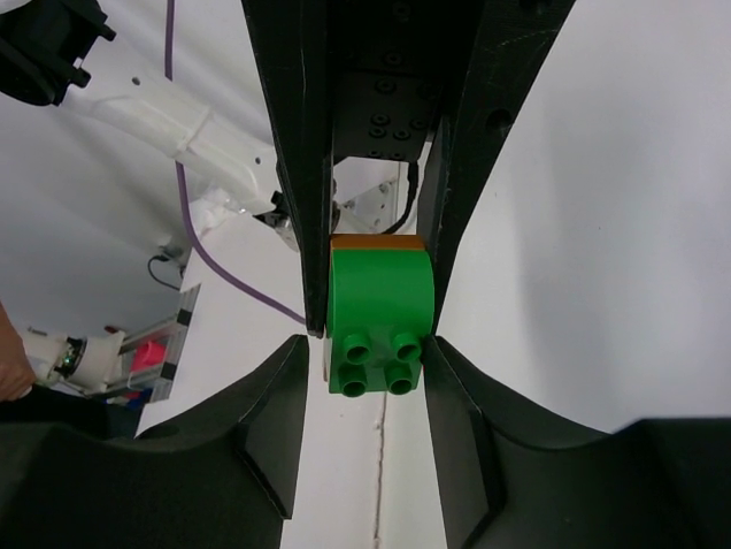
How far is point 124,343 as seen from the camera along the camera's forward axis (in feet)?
3.384

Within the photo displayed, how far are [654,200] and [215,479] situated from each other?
1.348 feet

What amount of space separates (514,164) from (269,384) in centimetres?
45.5

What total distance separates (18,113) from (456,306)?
3.317 ft

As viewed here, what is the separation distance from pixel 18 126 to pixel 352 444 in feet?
3.285

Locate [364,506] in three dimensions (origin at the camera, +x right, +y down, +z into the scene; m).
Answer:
(-0.001, 0.223, 0.430)

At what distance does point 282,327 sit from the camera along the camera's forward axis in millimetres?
659

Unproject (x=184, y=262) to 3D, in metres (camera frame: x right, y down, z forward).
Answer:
(-0.549, -0.034, 1.380)

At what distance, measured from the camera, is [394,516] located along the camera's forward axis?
40.8 centimetres

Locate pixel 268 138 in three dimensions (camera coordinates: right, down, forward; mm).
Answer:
(-199, -278, 934)

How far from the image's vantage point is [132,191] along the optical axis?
114.4 centimetres

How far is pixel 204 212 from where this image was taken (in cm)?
103.4

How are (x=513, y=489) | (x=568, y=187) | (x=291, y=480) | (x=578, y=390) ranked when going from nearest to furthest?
(x=513, y=489)
(x=291, y=480)
(x=578, y=390)
(x=568, y=187)

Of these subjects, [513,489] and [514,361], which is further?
[514,361]

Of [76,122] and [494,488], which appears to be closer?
[494,488]

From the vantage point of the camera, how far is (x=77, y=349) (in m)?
1.009

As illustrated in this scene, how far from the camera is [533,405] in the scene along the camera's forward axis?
0.089 meters

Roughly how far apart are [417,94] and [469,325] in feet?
1.035

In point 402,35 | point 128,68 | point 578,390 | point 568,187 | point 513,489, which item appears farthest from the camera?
point 568,187

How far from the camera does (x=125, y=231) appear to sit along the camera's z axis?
1.256m

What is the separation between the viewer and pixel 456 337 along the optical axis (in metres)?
0.445

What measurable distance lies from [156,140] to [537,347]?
0.382 m

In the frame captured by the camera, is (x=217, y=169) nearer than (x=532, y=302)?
No
